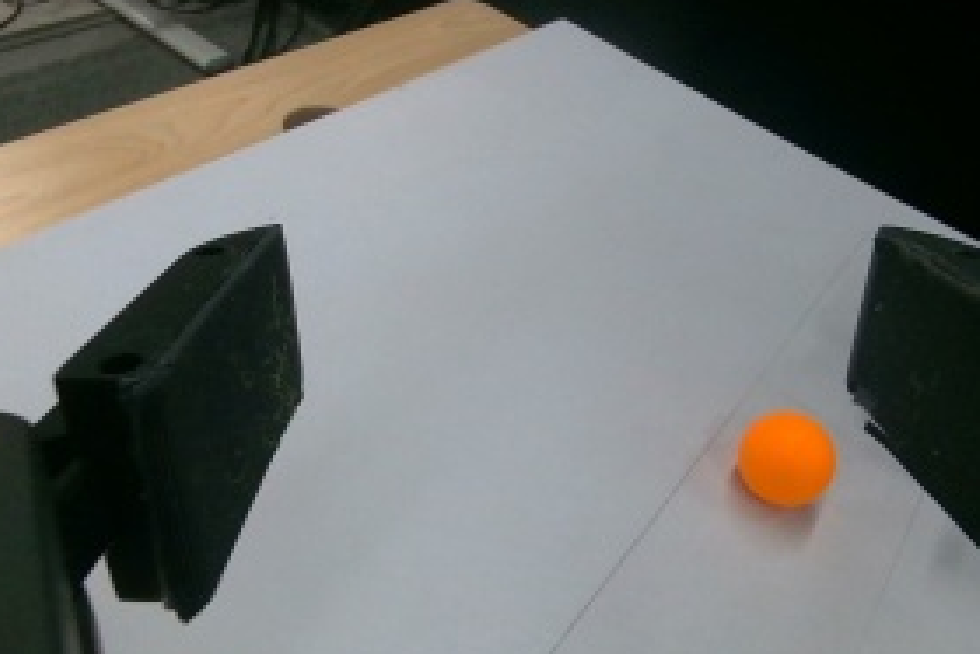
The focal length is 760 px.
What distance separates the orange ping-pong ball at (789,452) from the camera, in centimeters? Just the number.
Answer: 31.2
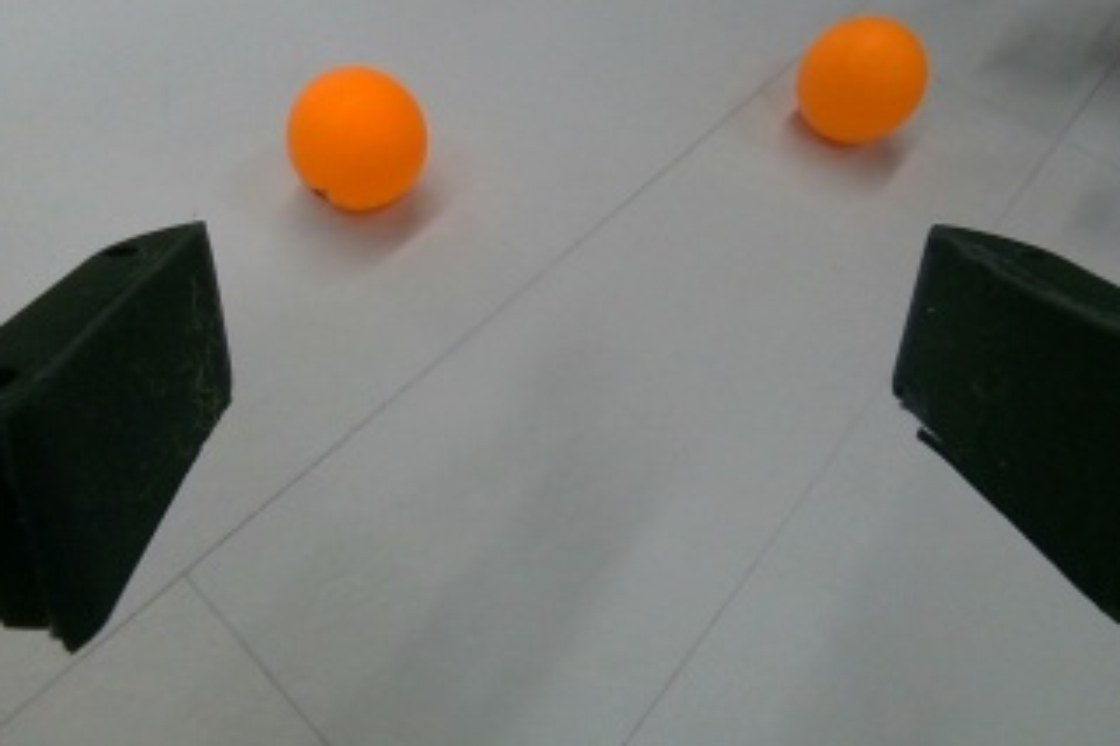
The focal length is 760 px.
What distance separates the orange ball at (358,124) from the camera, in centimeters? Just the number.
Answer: 20.7
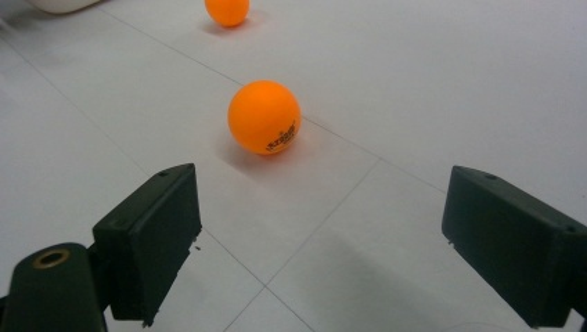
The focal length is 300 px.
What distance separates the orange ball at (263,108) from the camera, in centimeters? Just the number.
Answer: 15.1
